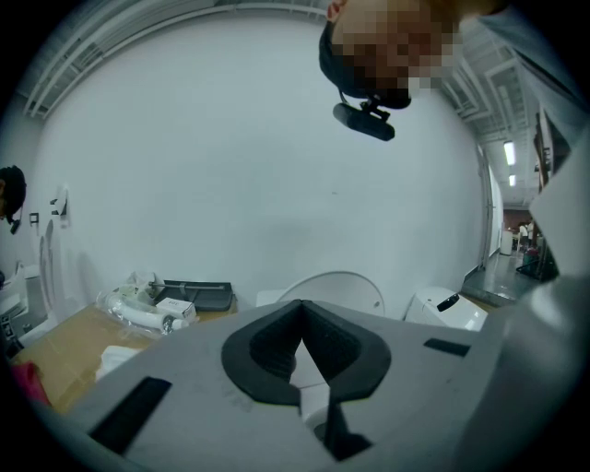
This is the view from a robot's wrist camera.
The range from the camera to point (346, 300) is 32.4 cm.
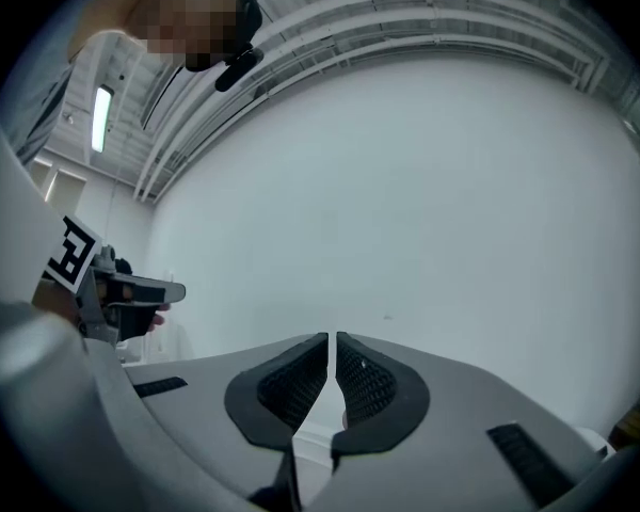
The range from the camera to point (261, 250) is 66.8 cm.
